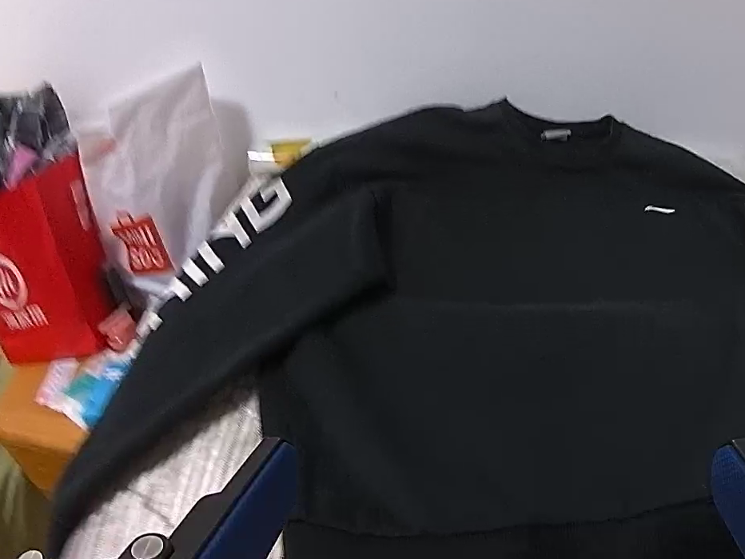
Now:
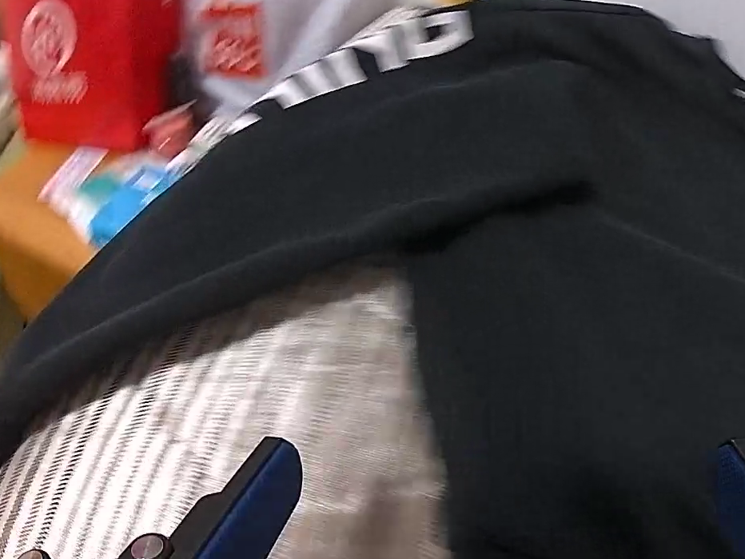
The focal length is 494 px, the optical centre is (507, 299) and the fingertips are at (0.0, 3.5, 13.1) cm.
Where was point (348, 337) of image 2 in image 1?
[238, 433]
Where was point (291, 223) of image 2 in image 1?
[192, 376]
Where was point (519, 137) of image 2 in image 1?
[328, 269]
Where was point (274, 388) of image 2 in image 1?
[203, 471]
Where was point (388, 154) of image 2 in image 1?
[244, 313]
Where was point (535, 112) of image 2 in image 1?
[341, 243]
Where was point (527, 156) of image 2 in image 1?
[333, 282]
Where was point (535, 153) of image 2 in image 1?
[338, 278]
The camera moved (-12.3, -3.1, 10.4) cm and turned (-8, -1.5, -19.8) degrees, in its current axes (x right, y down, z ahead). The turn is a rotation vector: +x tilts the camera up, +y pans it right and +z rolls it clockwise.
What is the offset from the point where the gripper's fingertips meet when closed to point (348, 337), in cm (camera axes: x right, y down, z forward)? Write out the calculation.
In image 1: (238, 433)
Lens distortion: too large to triangulate
Depth ≈ 19.6 cm
Right of the camera ≈ -6.5 cm
Down from the camera ≈ 1.6 cm
Offset = (right, down, depth) - fingertips = (-6.5, 1.6, 19.6) - (0.0, 3.5, 13.1) = (-6.5, -1.9, 6.5) cm
Between the fingers? no
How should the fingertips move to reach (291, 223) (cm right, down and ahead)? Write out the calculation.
In image 1: (192, 376)
Lens distortion: too large to triangulate
Depth ≈ 20.9 cm
Right of the camera ≈ -9.9 cm
Down from the camera ≈ -3.4 cm
Offset = (right, down, depth) - fingertips = (-9.9, -3.4, 20.9) - (0.0, 3.5, 13.1) = (-9.9, -6.9, 7.8) cm
Between the fingers? no
